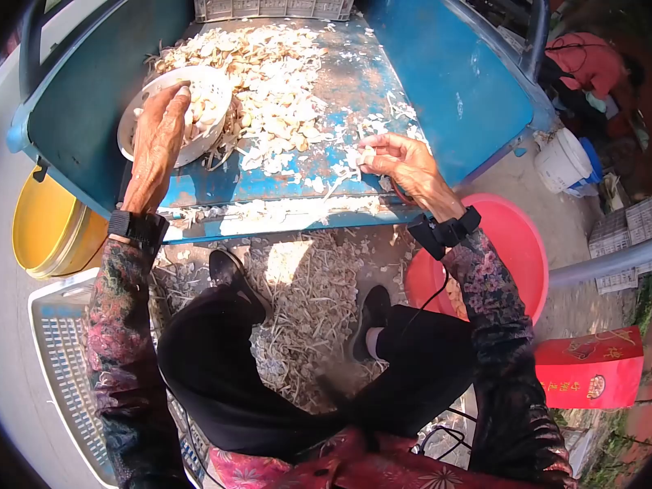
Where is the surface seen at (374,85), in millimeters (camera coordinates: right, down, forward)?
(108, -362, 484)

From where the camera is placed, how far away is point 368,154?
0.336 m

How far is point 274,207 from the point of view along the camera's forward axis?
1.232 feet

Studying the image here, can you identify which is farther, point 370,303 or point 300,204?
point 370,303

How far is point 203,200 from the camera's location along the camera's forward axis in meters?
0.347

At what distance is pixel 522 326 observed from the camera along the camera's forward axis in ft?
0.739

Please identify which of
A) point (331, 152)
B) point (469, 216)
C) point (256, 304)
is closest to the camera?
point (469, 216)

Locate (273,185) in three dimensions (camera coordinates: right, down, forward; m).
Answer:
(-0.082, -0.090, 0.375)

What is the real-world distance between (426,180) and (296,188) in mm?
196

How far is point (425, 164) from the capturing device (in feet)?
0.937

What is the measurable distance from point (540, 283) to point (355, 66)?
0.707 metres

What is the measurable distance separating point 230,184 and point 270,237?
1.226 feet

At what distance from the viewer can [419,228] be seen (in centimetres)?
33.2

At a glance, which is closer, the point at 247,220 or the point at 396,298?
the point at 247,220

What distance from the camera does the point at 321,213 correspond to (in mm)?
394

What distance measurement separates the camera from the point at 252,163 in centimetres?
38.0

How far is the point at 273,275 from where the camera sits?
0.693m

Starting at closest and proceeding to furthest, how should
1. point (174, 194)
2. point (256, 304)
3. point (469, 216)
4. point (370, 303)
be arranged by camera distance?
point (469, 216) → point (174, 194) → point (256, 304) → point (370, 303)

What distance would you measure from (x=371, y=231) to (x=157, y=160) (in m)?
0.695

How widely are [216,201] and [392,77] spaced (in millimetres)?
500

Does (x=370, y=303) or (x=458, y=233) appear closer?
(x=458, y=233)

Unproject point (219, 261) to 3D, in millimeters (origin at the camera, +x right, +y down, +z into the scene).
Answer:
(-287, 48, 633)

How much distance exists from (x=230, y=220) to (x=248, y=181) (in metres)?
0.066
